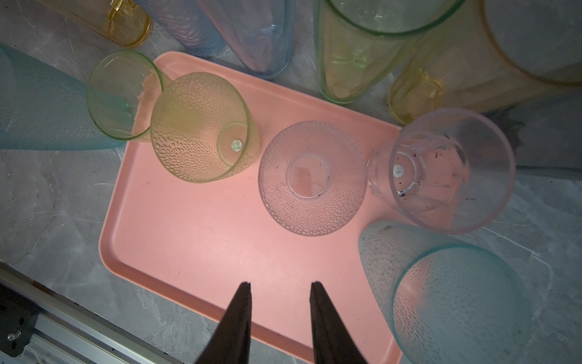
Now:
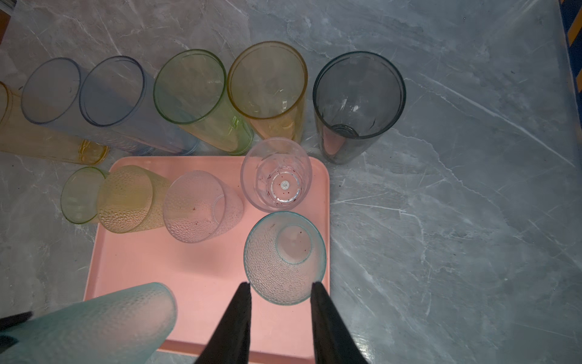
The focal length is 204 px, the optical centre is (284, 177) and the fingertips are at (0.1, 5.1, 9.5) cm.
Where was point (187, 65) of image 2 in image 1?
out of view
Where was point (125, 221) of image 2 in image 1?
[183, 157]
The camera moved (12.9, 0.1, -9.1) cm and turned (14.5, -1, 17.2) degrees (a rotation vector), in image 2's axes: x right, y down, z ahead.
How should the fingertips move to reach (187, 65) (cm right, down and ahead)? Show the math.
Match in image 1: out of view, so can't triangulate
Depth by eye ≈ 23.3 cm
Right of the camera ≈ -11.1 cm
Down from the camera ≈ -11.9 cm
From the fingertips = (right, down, depth) − fingertips = (-11.1, -11.9, 23.3) − (0.1, 5.1, 9.5) = (-11.2, -17.0, 13.8) cm
Between the fingers? no
